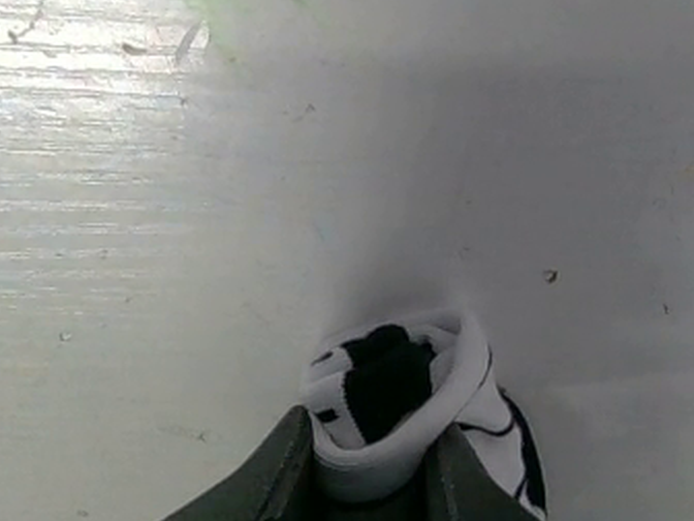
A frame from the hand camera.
Question: Which is closer to where the photo was taken from, point x=277, y=342 or point x=155, y=17?
Answer: Point x=155, y=17 is the nearer one.

Question: Give the depth of point x=661, y=273 relative to the camera. Use cm.
Answer: Roughly 14.3 cm from the viewpoint.

Question: camera to point x=298, y=120 distance pls
Use cm.
Answer: Roughly 12.7 cm.

Question: How far away does point x=659, y=220 sit from the point where this was shot, in cm?
Answer: It's about 13.7 cm away.

Question: Please determine how far apart point x=277, y=342 and point x=15, y=114 are. Use cm.
Answer: Somewhere around 5.7 cm.

Question: Work out how far point x=15, y=114 is from the camera's viewpoint. Use cm.
Answer: 12.6 cm from the camera.

